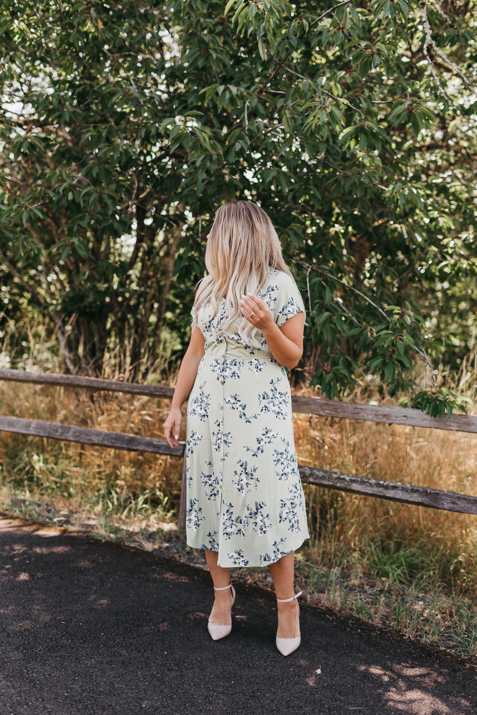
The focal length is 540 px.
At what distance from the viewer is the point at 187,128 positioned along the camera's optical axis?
3.00 metres

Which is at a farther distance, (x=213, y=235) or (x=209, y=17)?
(x=209, y=17)

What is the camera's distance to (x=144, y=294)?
5791mm

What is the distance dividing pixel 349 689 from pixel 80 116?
12.9 ft

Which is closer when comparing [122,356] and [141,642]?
[141,642]

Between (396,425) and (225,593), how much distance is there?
1.99 m

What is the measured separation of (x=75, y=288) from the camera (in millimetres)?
5420

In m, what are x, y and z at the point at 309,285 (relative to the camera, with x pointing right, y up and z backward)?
(0.45, 0.45, -3.39)

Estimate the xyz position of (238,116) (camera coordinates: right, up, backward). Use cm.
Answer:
(0, 156, -350)

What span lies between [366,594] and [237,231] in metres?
2.24

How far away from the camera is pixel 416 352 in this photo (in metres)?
4.39

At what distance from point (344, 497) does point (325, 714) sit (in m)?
1.81

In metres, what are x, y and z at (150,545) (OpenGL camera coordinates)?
(-0.60, -1.29, -3.74)

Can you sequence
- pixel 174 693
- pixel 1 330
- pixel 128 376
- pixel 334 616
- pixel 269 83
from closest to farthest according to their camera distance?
pixel 174 693 < pixel 334 616 < pixel 269 83 < pixel 128 376 < pixel 1 330

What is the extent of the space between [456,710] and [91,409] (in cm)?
377

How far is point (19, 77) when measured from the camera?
3.91m

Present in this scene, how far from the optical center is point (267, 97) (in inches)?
132

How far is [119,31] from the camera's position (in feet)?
12.7

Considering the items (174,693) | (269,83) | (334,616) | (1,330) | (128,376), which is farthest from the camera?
(1,330)

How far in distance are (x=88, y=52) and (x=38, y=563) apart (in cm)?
347

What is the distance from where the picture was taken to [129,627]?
8.96 feet

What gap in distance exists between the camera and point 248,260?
2404 mm

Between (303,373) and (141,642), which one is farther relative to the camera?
(303,373)
